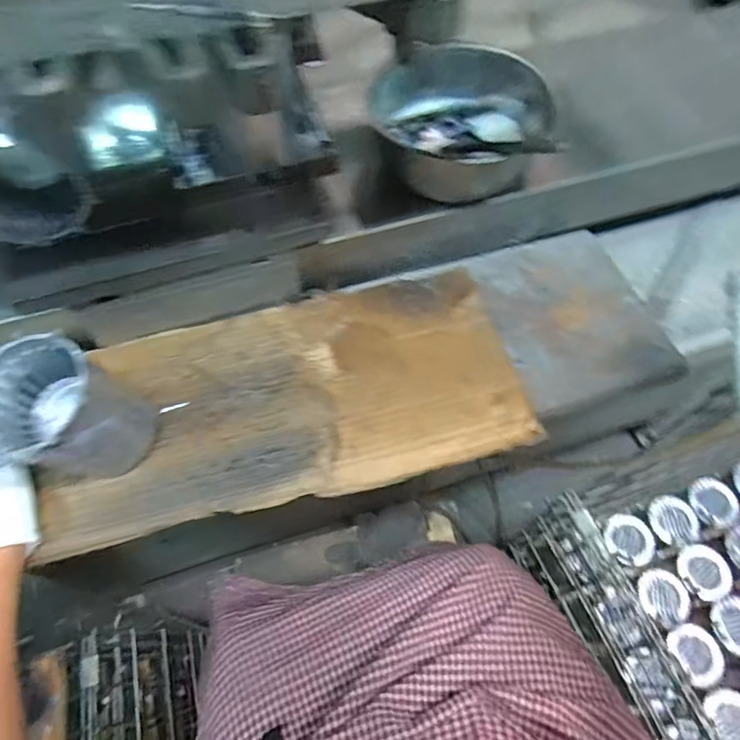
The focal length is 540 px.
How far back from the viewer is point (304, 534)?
1096mm

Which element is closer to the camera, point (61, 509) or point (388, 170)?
point (61, 509)

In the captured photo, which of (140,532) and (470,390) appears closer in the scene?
(140,532)

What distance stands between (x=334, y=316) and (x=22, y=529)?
32.8 centimetres

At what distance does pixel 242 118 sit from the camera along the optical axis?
18.21 inches

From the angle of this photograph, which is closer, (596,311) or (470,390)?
(470,390)

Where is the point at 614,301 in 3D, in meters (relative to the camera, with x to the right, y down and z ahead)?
(0.259, -0.073, 0.567)

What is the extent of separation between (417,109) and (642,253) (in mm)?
356

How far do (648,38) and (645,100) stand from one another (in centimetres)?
7.8

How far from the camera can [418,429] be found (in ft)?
1.579

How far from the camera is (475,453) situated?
0.475 m

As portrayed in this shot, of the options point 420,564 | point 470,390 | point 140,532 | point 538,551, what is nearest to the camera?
point 140,532

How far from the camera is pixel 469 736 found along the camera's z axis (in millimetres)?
459

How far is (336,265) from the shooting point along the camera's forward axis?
1.928ft

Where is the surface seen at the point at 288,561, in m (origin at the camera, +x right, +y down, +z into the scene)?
(-0.165, 0.389, 1.092)

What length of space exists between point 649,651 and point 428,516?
51.5cm

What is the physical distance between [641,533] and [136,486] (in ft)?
2.950

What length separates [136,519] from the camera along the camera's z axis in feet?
1.483

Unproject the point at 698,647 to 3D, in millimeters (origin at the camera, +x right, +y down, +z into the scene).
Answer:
(540, 456, 883)

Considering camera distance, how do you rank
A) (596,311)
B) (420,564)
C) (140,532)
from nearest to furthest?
(140,532) < (596,311) < (420,564)

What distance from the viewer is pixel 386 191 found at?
1.882 ft

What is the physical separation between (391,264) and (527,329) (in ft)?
0.561

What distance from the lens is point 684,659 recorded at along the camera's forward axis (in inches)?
34.69
